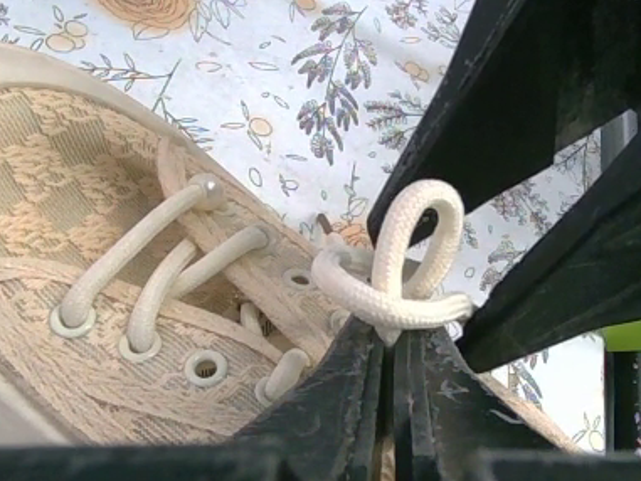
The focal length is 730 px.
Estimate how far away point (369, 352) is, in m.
0.112
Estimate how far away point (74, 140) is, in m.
0.189
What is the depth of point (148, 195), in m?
0.201
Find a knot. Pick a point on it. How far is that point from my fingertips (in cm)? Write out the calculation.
Where the fingertips would meet: pixel (398, 324), depth: about 14.9 cm
Knot: pixel (392, 301), depth: about 12.1 cm
Ahead = object depth - fingertip depth = 12.1 - 14.9 = -2.8 cm
Right of the fingertips: about -0.1 cm
Down from the fingertips: about -0.7 cm
Total distance = sqrt(ahead^2 + right^2 + down^2) = sqrt((-2.8)^2 + (-0.1)^2 + (-0.7)^2) = 2.9 cm
